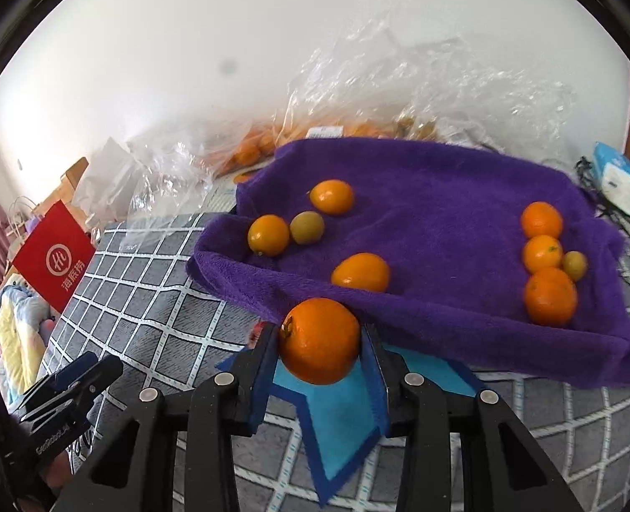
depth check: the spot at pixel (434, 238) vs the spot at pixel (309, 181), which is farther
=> spot at pixel (309, 181)
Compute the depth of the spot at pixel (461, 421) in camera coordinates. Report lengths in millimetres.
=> 58
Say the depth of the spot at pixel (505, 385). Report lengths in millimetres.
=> 104
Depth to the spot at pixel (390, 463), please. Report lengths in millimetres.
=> 95
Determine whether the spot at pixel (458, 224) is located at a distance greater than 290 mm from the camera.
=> No
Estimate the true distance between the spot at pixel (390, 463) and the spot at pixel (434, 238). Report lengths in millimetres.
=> 161
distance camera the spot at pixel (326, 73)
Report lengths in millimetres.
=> 300
